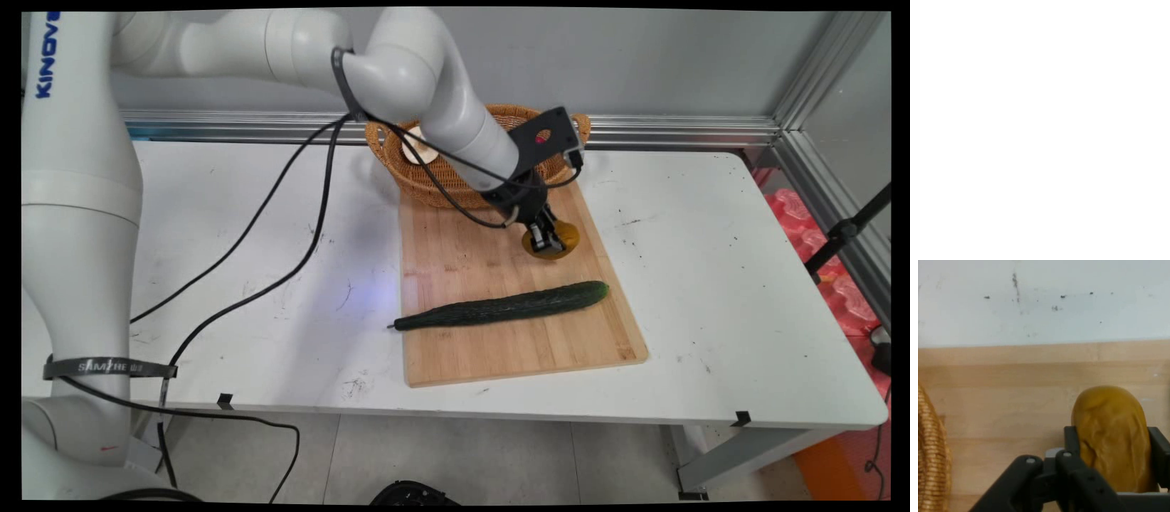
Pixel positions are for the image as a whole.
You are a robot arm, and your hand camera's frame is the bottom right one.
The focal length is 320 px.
> Measured from the camera, is the surface at (1015, 490) farther than the wooden cutting board at (1007, 397)?
No
> Measured from the camera, is the surface at (1107, 368) farther than the surface at (1124, 408)?
Yes
> Measured from the camera, is the surface at (1156, 448) farther than the surface at (1125, 399)?
No
> Report the point-to-point distance between the surface at (1100, 374) and the surface at (1124, 408). Measure in inches. Write numbers in words.
Five inches
> In this picture, how far from the camera is the surface at (1100, 374) in inches? Write numbers in words.
Eleven inches
> What is the Euclidean distance between the surface at (1156, 448) and the wooden cutting board at (1007, 397) in inches? Write numbers in words.
Seven inches
